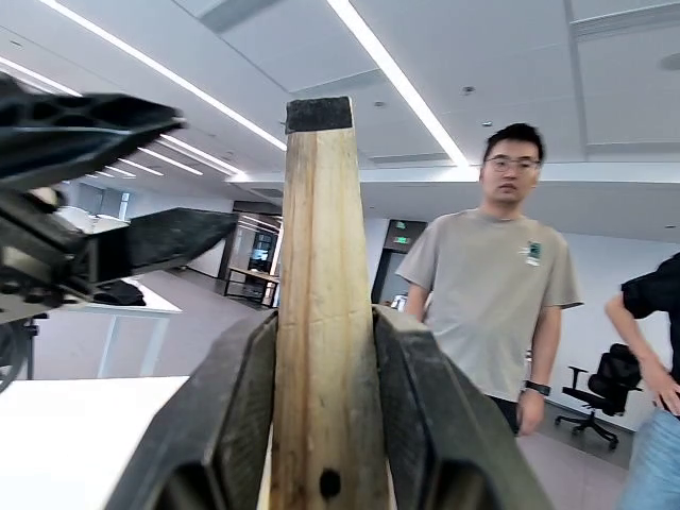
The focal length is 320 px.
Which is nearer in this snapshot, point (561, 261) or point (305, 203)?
point (305, 203)

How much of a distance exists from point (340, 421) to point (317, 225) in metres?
0.056

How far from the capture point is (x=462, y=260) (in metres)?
0.992

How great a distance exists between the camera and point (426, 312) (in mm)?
1056

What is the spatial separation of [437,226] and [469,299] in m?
0.258

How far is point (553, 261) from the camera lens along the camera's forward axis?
95.1 centimetres

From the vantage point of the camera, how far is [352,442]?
7.7cm

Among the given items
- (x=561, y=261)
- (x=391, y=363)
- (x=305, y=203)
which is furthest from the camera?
(x=561, y=261)

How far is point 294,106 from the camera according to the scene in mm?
119

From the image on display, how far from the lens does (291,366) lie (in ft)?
0.267

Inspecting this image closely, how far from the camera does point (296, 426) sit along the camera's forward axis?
7.8 centimetres

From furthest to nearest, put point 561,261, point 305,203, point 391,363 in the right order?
point 561,261 → point 305,203 → point 391,363

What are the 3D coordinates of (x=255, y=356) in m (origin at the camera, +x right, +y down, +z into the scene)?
(-0.018, 0.017, 0.072)

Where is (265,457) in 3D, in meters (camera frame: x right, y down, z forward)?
(-0.017, 0.043, 0.079)

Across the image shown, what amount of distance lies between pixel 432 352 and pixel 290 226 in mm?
57

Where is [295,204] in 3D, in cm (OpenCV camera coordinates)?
(-1.3, -2.5, 10.4)

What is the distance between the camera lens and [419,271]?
3.459ft

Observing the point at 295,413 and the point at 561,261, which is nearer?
the point at 295,413

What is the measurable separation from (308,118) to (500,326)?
3.223 ft

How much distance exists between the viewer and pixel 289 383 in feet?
0.264

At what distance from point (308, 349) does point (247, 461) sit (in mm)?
28
